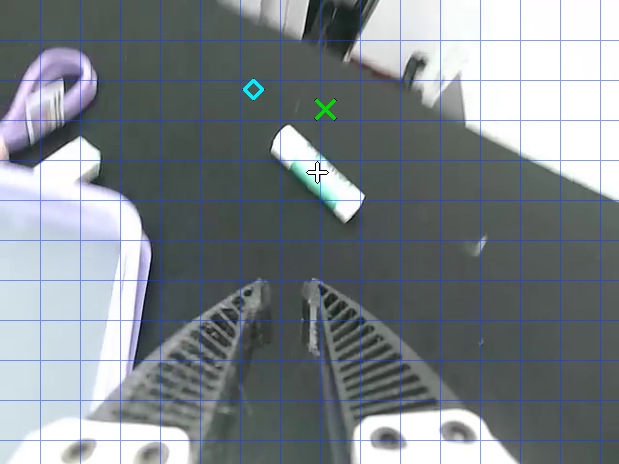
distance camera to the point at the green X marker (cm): 38.1
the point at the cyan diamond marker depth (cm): 36.1
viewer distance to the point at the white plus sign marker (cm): 31.7
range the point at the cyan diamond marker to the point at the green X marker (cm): 6.4
